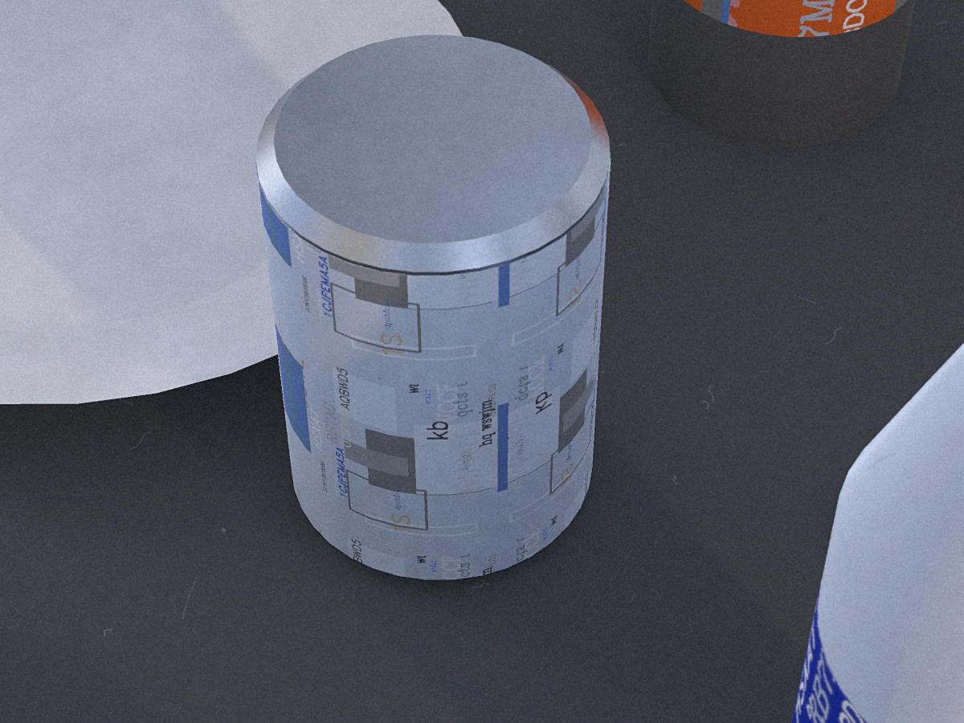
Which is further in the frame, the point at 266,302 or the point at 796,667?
the point at 266,302

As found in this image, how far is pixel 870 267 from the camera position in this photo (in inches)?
21.14

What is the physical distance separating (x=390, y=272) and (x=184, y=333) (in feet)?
0.441

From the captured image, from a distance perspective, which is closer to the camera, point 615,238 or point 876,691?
point 876,691

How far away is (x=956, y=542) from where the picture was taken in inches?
10.84

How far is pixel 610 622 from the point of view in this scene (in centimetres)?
45.7

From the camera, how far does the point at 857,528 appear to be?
0.294 m

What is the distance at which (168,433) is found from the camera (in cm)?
49.7

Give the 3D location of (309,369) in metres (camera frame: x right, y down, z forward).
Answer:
(-0.037, 0.002, 0.423)

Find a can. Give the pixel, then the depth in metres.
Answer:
(437, 300), 0.391 metres

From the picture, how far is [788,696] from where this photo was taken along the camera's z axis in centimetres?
44.3

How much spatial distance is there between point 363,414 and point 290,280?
0.112ft

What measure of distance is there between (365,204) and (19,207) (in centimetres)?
18.9

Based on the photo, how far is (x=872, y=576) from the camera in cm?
28.9

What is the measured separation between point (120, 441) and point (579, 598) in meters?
0.124

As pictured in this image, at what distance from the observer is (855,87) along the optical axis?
56.1 cm

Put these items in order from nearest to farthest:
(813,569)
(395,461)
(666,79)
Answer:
(395,461)
(813,569)
(666,79)

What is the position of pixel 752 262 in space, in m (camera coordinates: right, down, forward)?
(0.074, -0.027, 0.538)
